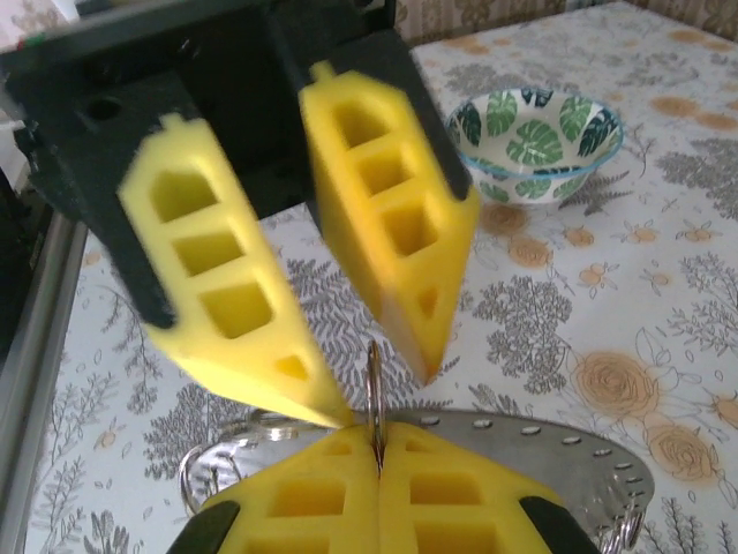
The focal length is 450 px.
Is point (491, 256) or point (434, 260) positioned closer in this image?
point (434, 260)

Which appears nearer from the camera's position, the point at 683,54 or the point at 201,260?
the point at 201,260

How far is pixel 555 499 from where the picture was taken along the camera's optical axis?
63 mm

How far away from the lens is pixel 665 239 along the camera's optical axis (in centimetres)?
30.7

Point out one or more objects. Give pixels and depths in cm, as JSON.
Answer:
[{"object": "green-leaf bowl", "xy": [536, 144], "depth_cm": 36.9}]

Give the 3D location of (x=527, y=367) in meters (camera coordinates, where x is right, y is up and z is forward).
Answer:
(0.087, -0.051, 0.252)

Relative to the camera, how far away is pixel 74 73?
0.282ft

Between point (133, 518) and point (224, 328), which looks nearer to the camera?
point (224, 328)

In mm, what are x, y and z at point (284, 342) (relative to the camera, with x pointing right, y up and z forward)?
(-16, -12, 81)

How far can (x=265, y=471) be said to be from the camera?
0.237 ft

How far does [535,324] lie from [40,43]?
0.257 metres

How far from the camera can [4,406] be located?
0.270 meters

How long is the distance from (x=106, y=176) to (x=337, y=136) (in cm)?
4.4

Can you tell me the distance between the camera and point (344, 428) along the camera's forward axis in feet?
0.290

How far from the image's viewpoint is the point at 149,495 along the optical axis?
22.4 centimetres

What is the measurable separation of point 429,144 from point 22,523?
10.71 inches

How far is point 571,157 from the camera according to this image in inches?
13.86

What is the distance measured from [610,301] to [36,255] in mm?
433
